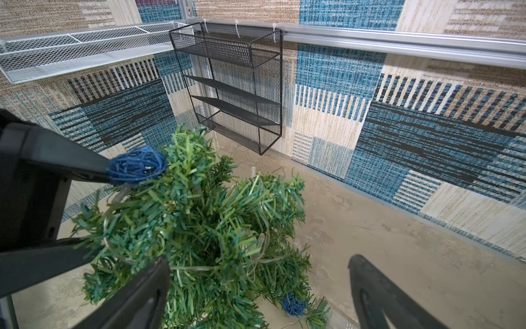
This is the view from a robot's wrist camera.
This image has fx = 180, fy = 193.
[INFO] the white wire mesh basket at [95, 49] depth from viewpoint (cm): 46.2
